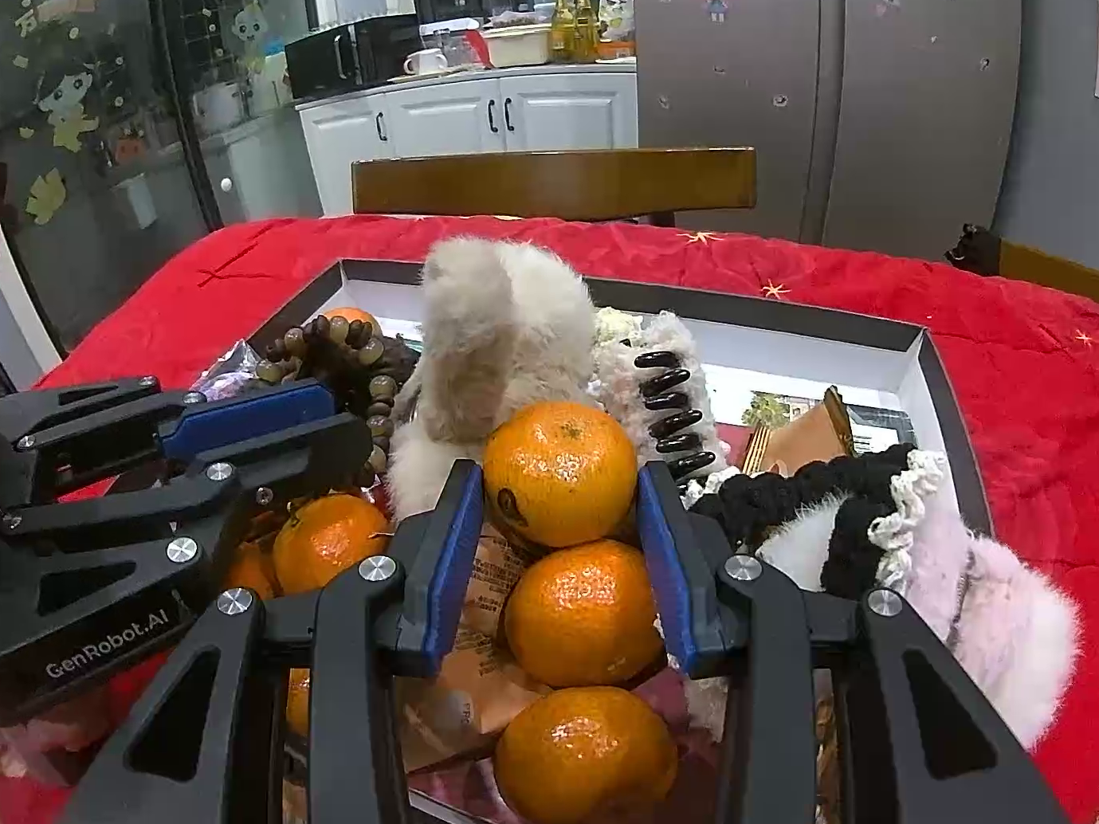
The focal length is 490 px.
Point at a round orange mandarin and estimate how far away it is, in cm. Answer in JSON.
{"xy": [560, 473], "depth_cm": 11.0}
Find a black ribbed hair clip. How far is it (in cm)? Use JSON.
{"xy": [674, 416], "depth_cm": 13.2}
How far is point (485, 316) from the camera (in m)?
0.113
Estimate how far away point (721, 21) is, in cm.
79.3
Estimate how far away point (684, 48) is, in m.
0.854
